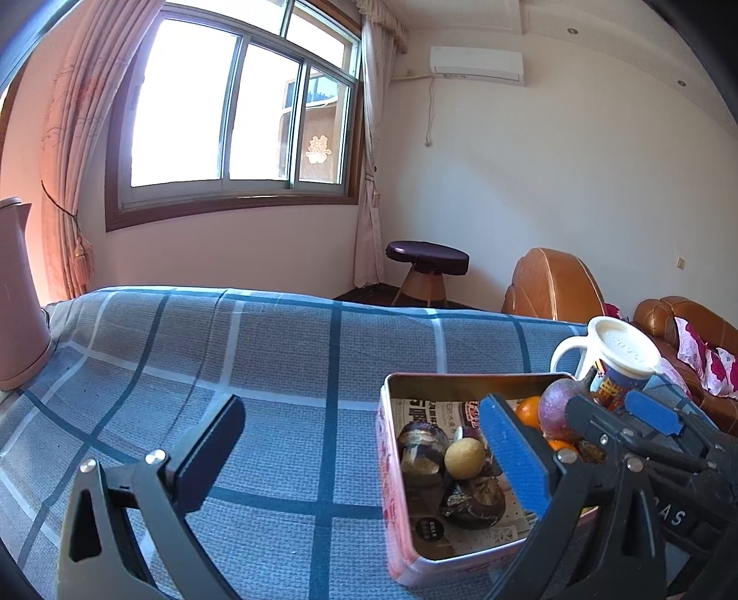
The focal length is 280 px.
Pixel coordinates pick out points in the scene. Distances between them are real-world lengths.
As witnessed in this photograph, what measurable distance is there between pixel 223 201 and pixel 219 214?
0.221 feet

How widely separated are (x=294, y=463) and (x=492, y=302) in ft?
7.837

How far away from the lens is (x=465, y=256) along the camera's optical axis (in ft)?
6.044

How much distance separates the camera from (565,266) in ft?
3.292

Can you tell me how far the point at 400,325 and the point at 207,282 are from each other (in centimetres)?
122.0

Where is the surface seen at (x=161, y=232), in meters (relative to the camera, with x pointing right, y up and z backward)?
(-0.822, 0.342, -0.914)

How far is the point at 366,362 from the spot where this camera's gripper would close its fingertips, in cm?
13.6

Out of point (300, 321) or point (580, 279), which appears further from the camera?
point (580, 279)

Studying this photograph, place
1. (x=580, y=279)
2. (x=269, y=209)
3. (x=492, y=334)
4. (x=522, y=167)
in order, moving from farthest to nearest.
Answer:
(x=522, y=167), (x=269, y=209), (x=580, y=279), (x=492, y=334)

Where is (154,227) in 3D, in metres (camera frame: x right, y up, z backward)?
(-0.836, 0.358, -0.877)

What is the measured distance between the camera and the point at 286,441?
19.9cm

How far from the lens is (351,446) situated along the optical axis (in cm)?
20.2

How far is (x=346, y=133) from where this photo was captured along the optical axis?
1.852 meters

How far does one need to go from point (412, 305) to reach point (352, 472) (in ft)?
6.209

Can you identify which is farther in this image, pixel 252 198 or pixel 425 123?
pixel 425 123

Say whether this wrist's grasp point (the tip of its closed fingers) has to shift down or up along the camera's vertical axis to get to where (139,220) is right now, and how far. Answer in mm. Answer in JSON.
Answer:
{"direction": "up", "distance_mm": 406}

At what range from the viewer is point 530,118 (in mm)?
1529

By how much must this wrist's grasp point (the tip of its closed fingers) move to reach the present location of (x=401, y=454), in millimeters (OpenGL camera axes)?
(26, -51, -29)

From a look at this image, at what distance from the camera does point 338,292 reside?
2288mm

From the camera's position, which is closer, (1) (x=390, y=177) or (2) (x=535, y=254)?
(2) (x=535, y=254)

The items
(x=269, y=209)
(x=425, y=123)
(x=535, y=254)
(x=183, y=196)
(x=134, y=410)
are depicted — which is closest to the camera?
(x=134, y=410)

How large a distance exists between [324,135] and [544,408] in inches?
84.23

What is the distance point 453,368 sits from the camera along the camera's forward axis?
0.266m

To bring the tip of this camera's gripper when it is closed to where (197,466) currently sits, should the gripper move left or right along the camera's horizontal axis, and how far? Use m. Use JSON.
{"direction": "left", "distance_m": 0.049}

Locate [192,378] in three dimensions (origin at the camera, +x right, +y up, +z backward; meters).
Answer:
(-0.164, -0.061, -0.234)

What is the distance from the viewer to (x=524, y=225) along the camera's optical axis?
6.251 feet

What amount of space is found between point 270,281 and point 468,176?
173.5cm
